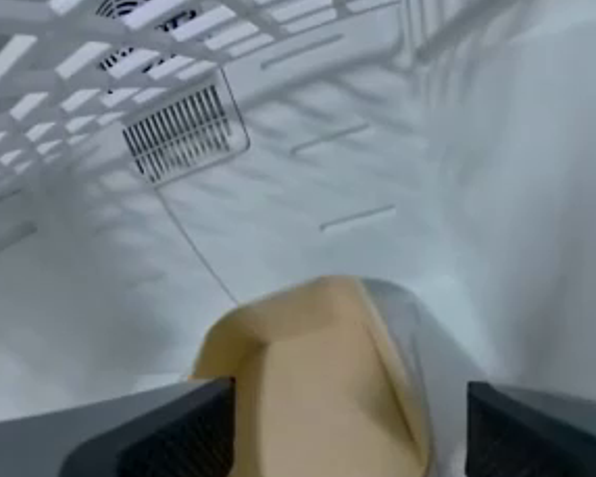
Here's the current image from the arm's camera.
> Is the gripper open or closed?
It is open.
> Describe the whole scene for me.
The camera looks into a white, smooth-walled interior that resembles a freezer or fridge, with a slotted vent on the back wall and a white lattice-like rack or basket along the top. A tan, open container with rounded corners sits low in the view. Two dark gripper fingers reach in from the bottom edge, one on each side.
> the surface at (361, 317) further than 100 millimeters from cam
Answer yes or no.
Yes
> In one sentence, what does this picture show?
It shows dark gripper fingers near a tan open container inside a white, vented compartment that looks like a fridge or freezer.
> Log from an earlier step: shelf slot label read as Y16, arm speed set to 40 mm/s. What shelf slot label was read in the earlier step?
The shelf slot label was read as Y16.
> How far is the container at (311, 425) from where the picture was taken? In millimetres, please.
171
